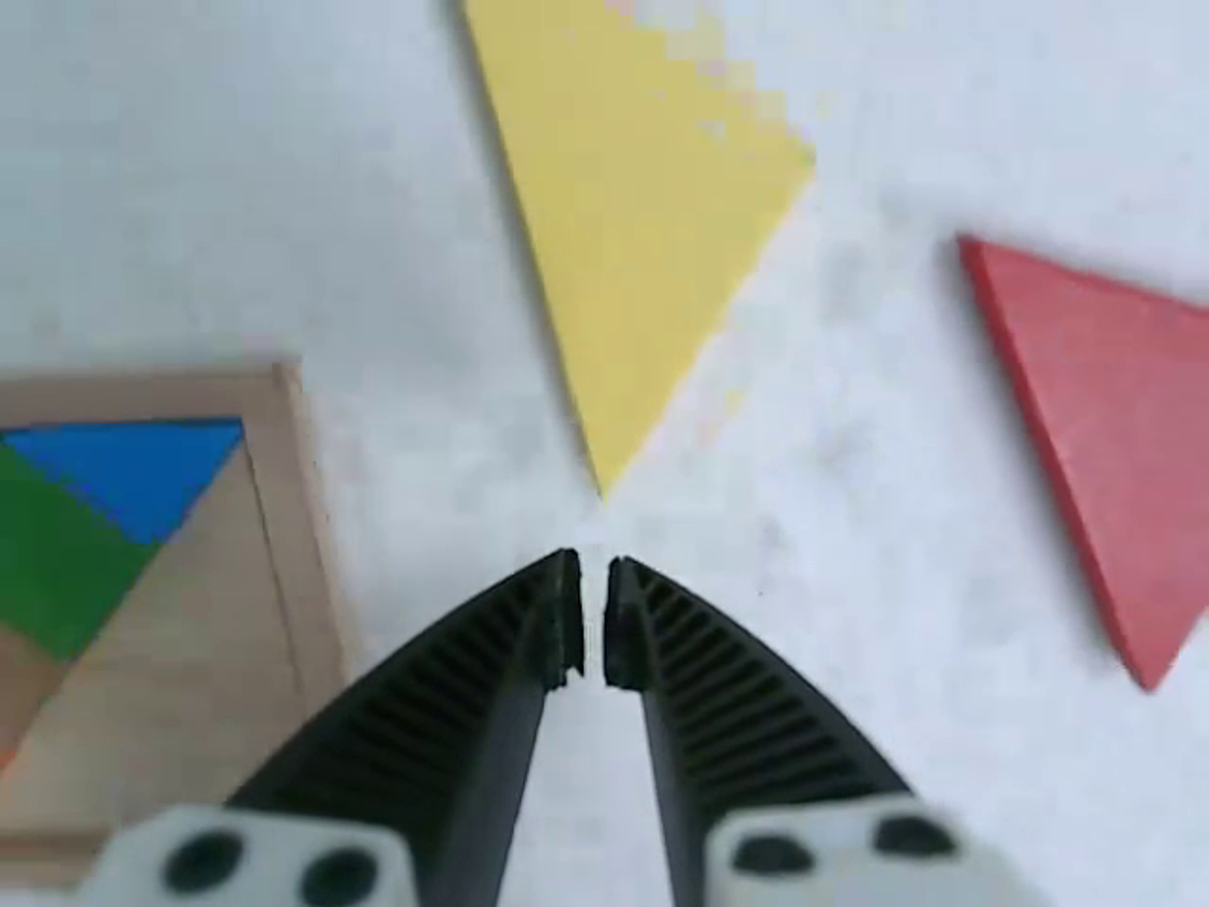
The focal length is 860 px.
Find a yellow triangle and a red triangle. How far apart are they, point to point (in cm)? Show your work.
Yellow triangle: pixel (656, 174), depth ~ 14.9 cm
Red triangle: pixel (1106, 359), depth ~ 15.1 cm
Gap across the image ~ 8.5 cm
Depth gap = 15.1 - 14.9 = 0.2 cm
Total distance = sqrt(gap across the image**2 + depth gap**2) = sqrt(8.5**2 + 0.2**2) = 8.5 cm
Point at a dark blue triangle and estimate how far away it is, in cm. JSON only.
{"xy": [140, 473], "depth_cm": 17.5}
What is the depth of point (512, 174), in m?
0.151
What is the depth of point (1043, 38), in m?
0.139
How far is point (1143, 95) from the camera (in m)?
0.141
